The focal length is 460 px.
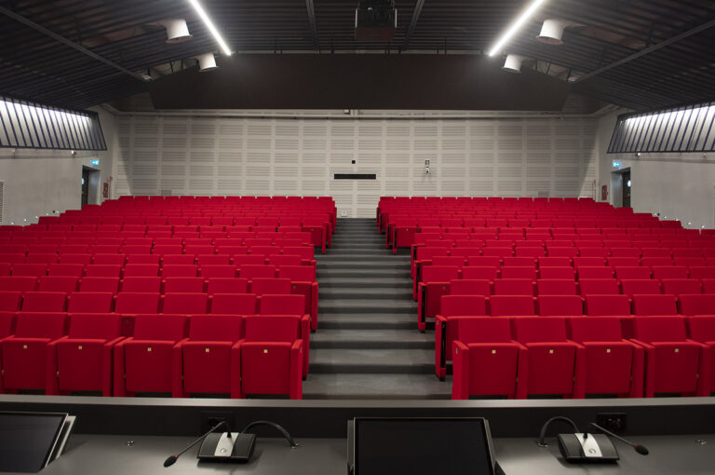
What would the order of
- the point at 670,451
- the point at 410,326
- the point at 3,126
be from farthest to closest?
the point at 3,126
the point at 410,326
the point at 670,451

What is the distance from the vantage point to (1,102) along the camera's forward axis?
8109 mm

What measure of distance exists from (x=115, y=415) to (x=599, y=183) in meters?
13.3

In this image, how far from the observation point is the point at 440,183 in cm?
1265

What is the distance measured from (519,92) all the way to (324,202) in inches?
197

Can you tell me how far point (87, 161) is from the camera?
1122 cm

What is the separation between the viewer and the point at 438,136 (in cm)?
1263

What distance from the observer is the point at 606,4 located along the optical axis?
6.61 meters

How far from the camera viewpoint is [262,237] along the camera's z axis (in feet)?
21.5

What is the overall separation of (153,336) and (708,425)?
309 centimetres

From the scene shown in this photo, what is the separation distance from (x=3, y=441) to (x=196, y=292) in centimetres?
268

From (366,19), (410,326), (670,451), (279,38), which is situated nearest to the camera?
(670,451)

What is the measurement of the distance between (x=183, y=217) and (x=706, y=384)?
25.4 feet

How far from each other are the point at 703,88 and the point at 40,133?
1255cm

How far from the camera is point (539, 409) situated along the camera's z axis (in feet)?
4.77

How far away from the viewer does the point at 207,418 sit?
56.5 inches

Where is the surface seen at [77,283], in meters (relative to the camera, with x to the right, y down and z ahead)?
(-2.61, 0.43, 4.27)

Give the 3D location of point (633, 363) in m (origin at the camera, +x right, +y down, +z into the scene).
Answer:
(1.88, 0.86, 3.13)

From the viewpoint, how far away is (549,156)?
1262 cm

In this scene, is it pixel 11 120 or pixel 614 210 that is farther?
pixel 614 210

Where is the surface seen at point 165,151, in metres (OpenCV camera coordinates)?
(-5.27, -2.36, 12.56)

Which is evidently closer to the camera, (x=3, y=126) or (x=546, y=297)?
(x=546, y=297)
